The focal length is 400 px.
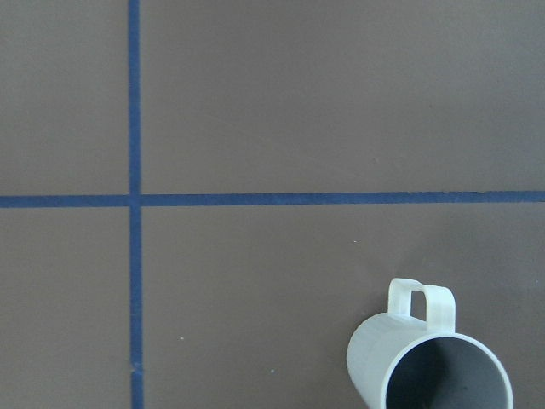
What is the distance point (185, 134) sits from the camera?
33.9cm

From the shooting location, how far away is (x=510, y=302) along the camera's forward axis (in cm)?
34.1

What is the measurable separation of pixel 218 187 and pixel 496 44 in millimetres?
283

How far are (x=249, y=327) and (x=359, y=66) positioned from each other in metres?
0.245

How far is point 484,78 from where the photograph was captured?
1.171 ft

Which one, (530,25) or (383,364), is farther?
(530,25)

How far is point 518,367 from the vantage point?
336mm

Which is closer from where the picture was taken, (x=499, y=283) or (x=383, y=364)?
(x=383, y=364)

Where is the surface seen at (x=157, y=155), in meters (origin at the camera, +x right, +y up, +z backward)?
(-0.098, 0.044, -0.336)

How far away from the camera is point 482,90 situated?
35.6 centimetres

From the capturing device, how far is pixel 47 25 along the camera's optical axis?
339 mm

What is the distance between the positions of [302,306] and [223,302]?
66mm

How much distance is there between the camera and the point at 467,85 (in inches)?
13.99

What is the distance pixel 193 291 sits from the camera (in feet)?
1.078

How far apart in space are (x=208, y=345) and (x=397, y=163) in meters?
0.223

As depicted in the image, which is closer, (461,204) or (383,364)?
(383,364)

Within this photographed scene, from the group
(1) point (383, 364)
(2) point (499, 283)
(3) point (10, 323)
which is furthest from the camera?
(2) point (499, 283)

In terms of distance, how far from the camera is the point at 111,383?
1.045 ft

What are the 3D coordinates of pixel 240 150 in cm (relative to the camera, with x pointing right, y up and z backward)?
(-2.8, 4.8, -34.0)

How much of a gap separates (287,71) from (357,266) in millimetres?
180

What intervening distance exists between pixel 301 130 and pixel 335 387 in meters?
0.218

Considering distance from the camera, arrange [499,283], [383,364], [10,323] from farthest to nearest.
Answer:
[499,283] → [10,323] → [383,364]

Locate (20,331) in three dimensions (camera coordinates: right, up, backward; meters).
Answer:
(-0.203, -0.100, -0.318)
